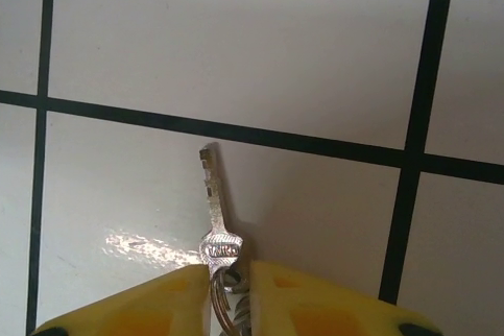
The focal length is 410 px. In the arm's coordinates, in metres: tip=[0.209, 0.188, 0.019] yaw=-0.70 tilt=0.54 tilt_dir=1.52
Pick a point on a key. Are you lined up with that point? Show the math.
Key: at (221, 245)
Where the gripper would land: (241, 270)
Gap right in the picture ≈ -0.006 m
Gap up in the picture ≈ 0.005 m
Picture right, in the arm's axes = (cos(yaw), sin(yaw)) = (cos(-0.70), sin(-0.70)) = (0.765, -0.644)
Picture up, in the arm's axes = (-sin(yaw), cos(yaw)) = (0.644, 0.765)
Move = gap right × picture right + gap up × picture up = -0.006 × (0.765, -0.644) + 0.005 × (0.644, 0.765) = (-0.001, 0.008) m
New position = tip + move = (0.209, 0.188) + (-0.001, 0.008) = (0.208, 0.196) m
Length of the move = √((-0.001)² + 0.008²) = 0.008 m
Lined up (within 0.02 m)? 0.008 < 0.02, so yes
